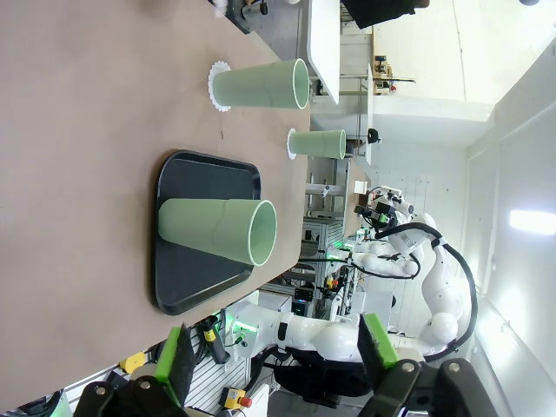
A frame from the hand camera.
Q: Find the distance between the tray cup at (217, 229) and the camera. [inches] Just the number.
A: 15.1
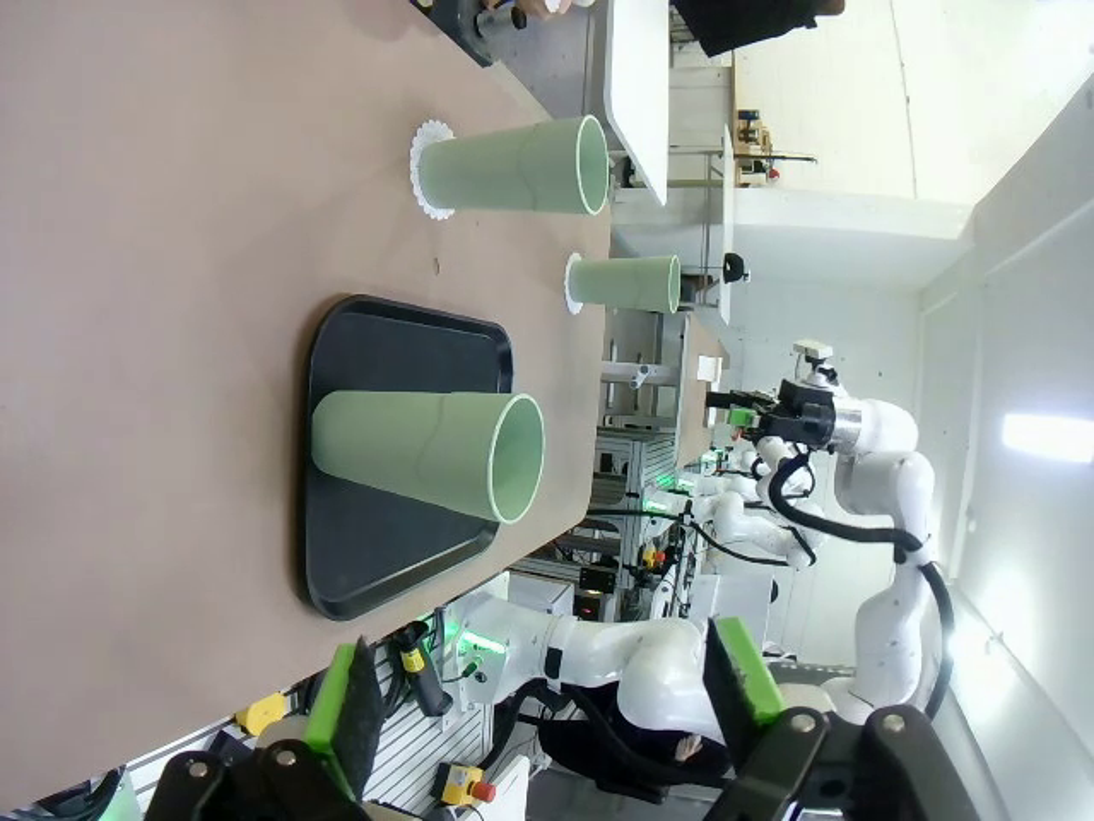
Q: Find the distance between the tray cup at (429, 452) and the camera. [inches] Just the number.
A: 15.1
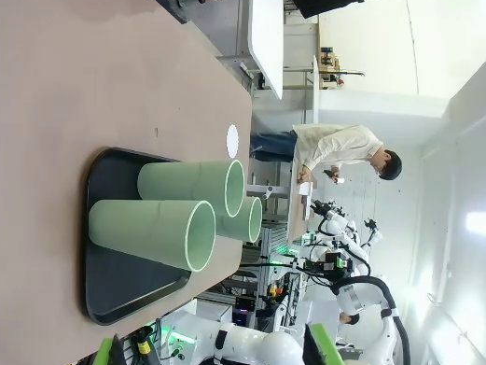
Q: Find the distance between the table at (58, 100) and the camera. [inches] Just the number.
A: 14.4
